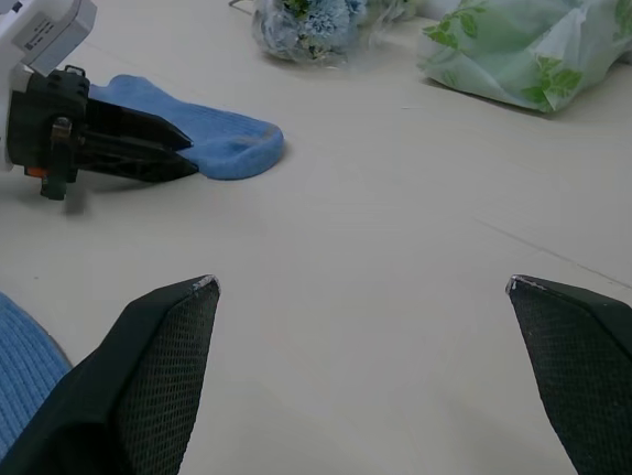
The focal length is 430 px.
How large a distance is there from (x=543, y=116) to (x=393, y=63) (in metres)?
0.172

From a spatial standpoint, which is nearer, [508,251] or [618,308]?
[618,308]

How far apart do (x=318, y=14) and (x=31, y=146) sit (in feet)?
0.968

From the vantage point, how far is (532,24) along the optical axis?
37.8cm

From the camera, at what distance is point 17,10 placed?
0.207 meters

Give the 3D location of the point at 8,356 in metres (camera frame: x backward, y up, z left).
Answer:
(-0.180, -0.050, 0.129)

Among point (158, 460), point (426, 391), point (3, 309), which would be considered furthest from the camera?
point (3, 309)

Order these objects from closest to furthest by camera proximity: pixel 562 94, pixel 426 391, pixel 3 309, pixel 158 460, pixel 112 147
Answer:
pixel 158 460, pixel 426 391, pixel 3 309, pixel 112 147, pixel 562 94

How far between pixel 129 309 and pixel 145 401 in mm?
18

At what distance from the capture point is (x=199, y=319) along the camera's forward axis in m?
0.089

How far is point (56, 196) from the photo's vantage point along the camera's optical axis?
0.252m

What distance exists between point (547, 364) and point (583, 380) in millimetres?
11

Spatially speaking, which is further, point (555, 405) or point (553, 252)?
point (553, 252)

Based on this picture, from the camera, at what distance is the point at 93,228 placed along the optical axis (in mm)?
253

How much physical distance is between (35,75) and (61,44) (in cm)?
3.2

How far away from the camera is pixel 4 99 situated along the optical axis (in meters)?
0.227

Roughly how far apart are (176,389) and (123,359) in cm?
1.5

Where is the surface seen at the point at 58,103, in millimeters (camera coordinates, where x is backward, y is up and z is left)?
(-241, 74, 142)

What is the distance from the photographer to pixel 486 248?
24.4 centimetres

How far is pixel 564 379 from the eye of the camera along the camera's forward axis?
77 mm

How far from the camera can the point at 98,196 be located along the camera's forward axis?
0.908 feet

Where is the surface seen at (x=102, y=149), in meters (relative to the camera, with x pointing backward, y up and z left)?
(-0.257, 0.052, 0.126)

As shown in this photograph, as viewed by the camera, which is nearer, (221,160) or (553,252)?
(553,252)
